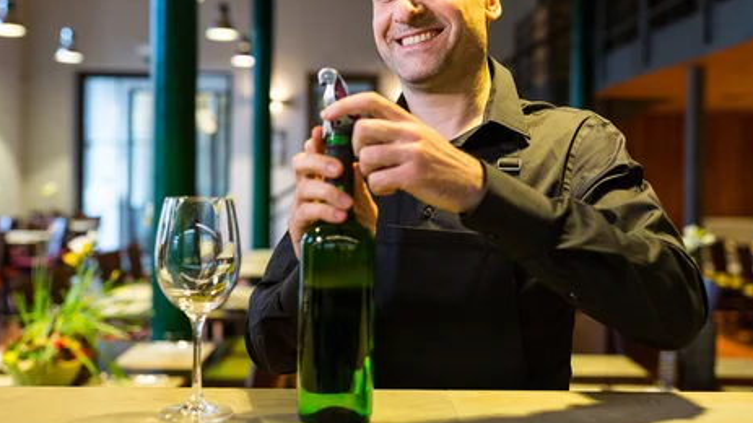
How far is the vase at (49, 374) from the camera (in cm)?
252.1
